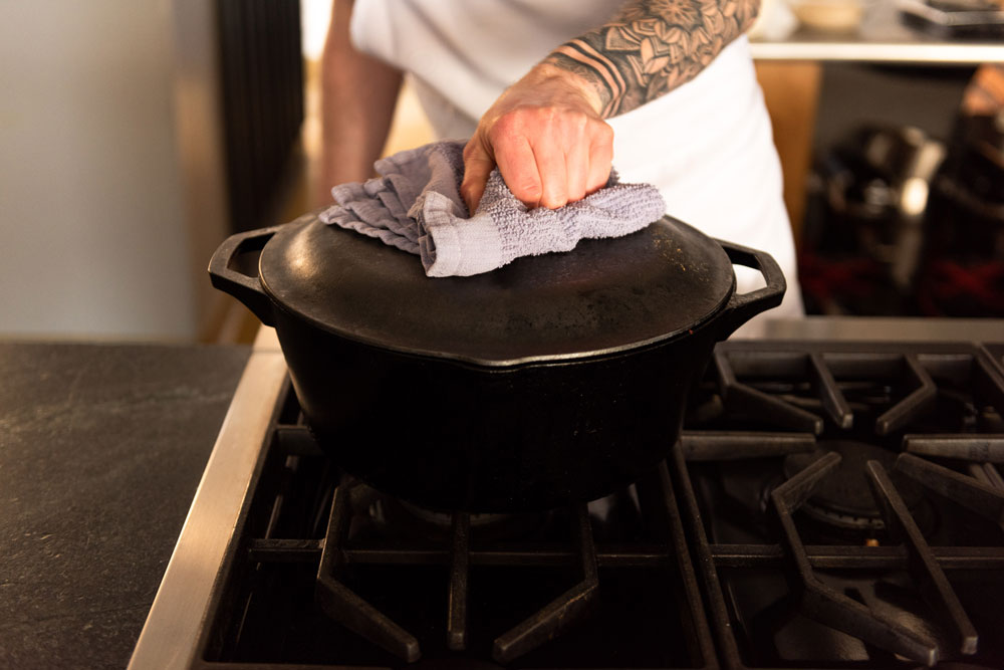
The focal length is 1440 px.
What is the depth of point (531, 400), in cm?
77.9
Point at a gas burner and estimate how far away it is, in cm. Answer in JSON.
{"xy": [848, 485], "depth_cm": 96.9}
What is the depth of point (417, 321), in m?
0.777
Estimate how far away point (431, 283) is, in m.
0.807
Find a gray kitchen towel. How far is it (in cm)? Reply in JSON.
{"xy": [492, 228], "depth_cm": 81.8}
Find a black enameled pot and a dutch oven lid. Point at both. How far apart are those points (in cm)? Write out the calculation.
Black enameled pot: at (495, 356), depth ≈ 75.3 cm
Dutch oven lid: at (504, 296), depth ≈ 79.5 cm
Difference in the image plane ≈ 3.3 cm
Depth difference = 79.5 − 75.3 = 4.2 cm
Distance = √(difference in the image plane² + depth difference²) = √(3.3² + 4.2²) = 5.3 cm
